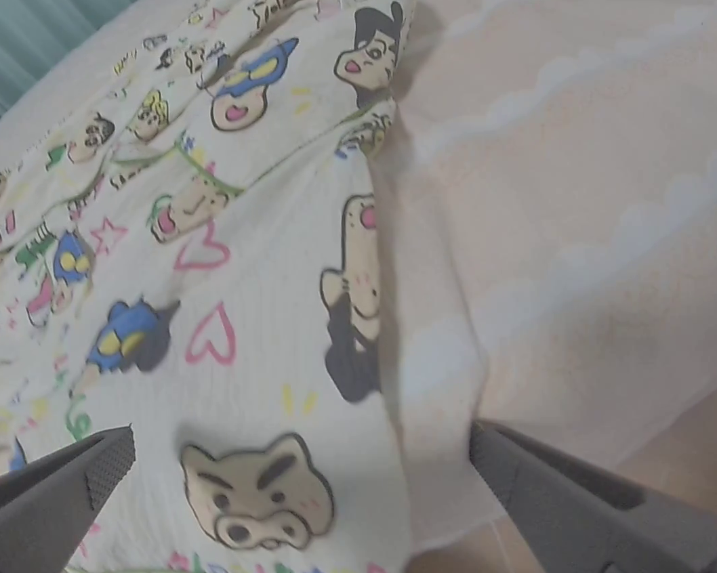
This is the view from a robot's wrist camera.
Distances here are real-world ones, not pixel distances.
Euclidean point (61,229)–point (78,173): 2.4 in
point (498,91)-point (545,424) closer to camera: Point (545,424)
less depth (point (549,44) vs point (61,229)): Point (549,44)
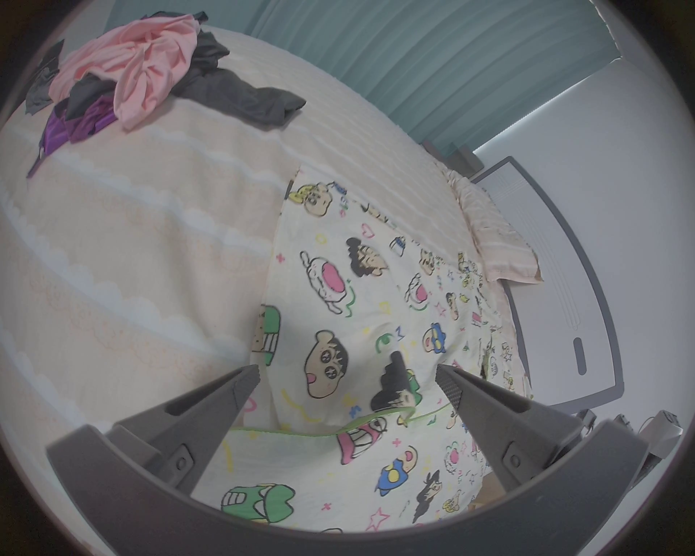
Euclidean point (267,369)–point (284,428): 1.5 in
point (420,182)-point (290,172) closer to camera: Point (290,172)
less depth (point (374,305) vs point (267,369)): Point (267,369)
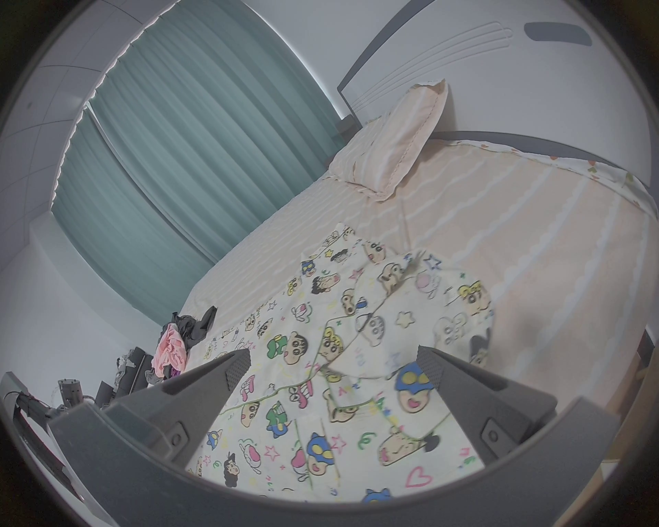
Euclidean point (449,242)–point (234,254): 47.7 in
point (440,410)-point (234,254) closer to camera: Point (440,410)
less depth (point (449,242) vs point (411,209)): Point (449,242)
